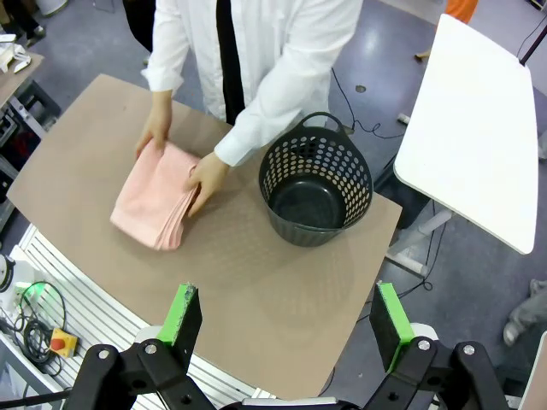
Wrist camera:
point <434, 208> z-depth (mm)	1767
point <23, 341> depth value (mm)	736
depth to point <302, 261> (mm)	764
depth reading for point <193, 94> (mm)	2064
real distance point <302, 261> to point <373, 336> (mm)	1069
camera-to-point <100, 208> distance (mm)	799
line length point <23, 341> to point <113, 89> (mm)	968
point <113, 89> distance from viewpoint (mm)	965
